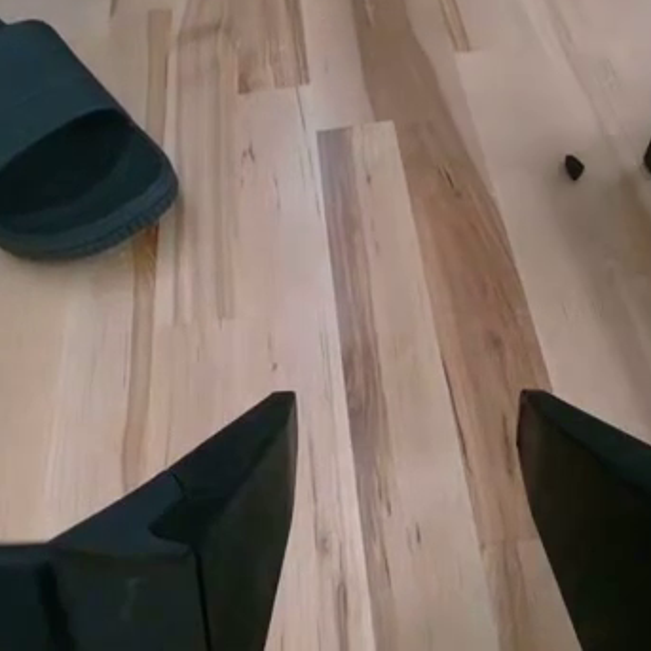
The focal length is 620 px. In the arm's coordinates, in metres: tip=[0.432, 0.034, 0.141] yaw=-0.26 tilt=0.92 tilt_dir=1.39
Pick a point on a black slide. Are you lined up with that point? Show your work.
Black slide: at (55, 173)
Spot straight below the gripper: (423, 564)
Offset right in the image ≈ -0.180 m
Offset up in the image ≈ 0.187 m
Image right, in the arm's axes = (cos(yaw), sin(yaw)) = (cos(-0.26), sin(-0.26)) = (0.966, -0.257)
Image up, in the arm's axes = (-sin(yaw), cos(yaw)) = (0.257, 0.966)
Move = offset right × image right + offset up × image up = -0.180 × (0.966, -0.257) + 0.187 × (0.257, 0.966) = (-0.126, 0.227) m
New position = tip + move = (0.432, 0.034) + (-0.126, 0.227) = (0.306, 0.261) m
Distance to move = √((-0.126)² + 0.227²) = 0.260 m
Lined up (within 0.02 m)? 0.260 ≥ 0.02, so no
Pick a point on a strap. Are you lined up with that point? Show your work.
Strap: at (14, 84)
Spot straight below the gripper: (423, 564)
Offset right in the image ≈ -0.190 m
Offset up in the image ≈ 0.212 m
Image right, in the arm's axes = (cos(yaw), sin(yaw)) = (cos(-0.26), sin(-0.26)) = (0.966, -0.257)
Image up, in the arm's axes = (-sin(yaw), cos(yaw)) = (0.257, 0.966)
Move = offset right × image right + offset up × image up = -0.190 × (0.966, -0.257) + 0.212 × (0.257, 0.966) = (-0.129, 0.254) m
New position = tip + move = (0.432, 0.034) + (-0.129, 0.254) = (0.303, 0.288) m
Distance to move = √((-0.129)² + 0.254²) = 0.285 m
Lined up (within 0.02 m)? 0.285 ≥ 0.02, so no
